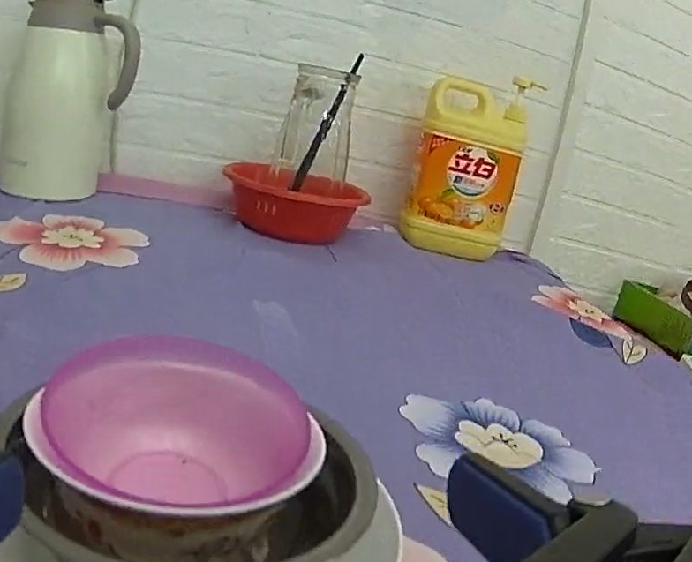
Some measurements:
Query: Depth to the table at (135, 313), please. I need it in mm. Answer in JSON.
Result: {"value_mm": 481}
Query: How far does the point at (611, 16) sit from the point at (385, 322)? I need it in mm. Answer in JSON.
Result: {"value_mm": 711}
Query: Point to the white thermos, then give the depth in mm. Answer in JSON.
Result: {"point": [60, 101], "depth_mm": 683}
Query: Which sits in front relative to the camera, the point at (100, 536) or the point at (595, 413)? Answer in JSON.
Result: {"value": "point at (100, 536)"}
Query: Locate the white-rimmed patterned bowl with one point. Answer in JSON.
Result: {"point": [170, 529]}
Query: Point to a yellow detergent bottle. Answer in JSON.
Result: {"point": [470, 181]}
